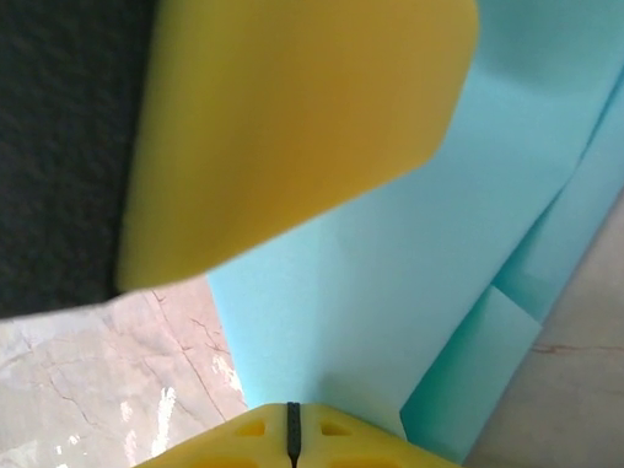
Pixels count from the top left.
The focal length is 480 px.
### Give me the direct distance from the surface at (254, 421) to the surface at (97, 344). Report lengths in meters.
0.095 meters

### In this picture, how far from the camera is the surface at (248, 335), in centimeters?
10.3 centimeters

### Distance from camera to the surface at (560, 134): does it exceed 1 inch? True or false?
True

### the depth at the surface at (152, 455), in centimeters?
13.9 centimeters

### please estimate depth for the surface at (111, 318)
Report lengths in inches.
5.7 inches

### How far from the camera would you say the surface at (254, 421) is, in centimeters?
8.1 centimeters

